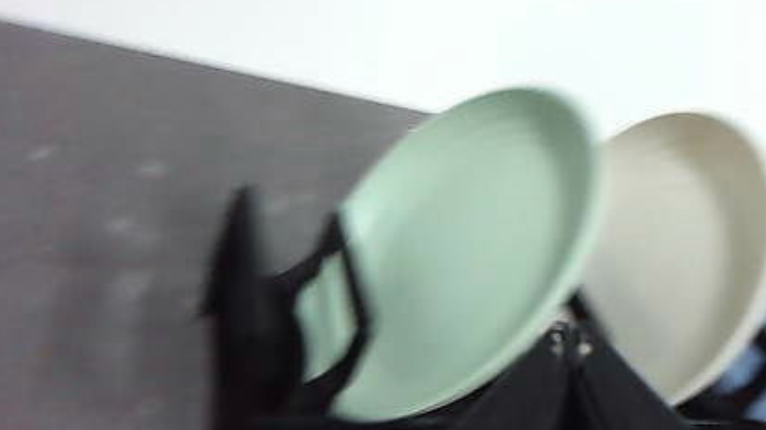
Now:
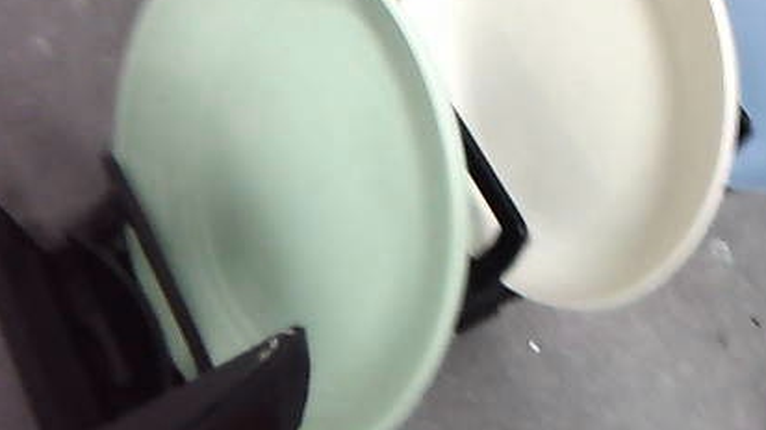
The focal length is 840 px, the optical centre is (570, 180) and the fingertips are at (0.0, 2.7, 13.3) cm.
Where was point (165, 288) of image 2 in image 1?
[350, 286]
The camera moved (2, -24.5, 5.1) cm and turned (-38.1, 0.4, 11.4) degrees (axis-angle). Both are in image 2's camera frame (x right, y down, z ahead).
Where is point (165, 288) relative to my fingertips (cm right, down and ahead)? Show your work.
Same point in image 1: (350, 286)
Lens distortion: small
Without the rotation = (350, 286) rotated by (38.1, -0.4, -11.4) degrees = (280, -265)
Shift in y = -265 - 288 = -553 px
Pixels from centre = -265 - 180 = -445 px
Depth = (focal length × move down - pixels from centre × move ahead) / shift = (840 × (-24.5) - (-445) × 5.1) / (-553) = (-20580 - (-2269.5)) / (-553) = -18310.5 / (-553) = 33.1 cm
Right of the camera ≈ -15.8 cm
Down from the camera ≈ 4.2 cm
Offset = (right, down, depth) - fingertips = (-15.8, 4.2, 33.1) - (0.0, 2.7, 13.3) = (-15.8, 1.5, 19.8) cm
Between the fingers? no
